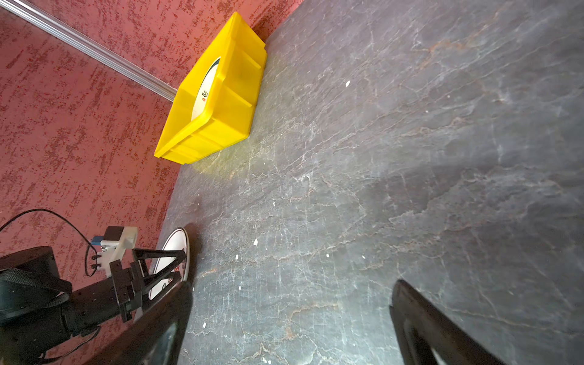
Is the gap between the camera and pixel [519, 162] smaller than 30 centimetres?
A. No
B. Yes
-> B
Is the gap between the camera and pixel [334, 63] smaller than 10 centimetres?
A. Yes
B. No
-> B
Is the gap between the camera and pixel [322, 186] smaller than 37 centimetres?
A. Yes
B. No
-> A
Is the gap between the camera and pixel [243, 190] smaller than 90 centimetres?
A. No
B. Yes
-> B
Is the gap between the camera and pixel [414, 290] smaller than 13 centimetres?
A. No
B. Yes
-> B
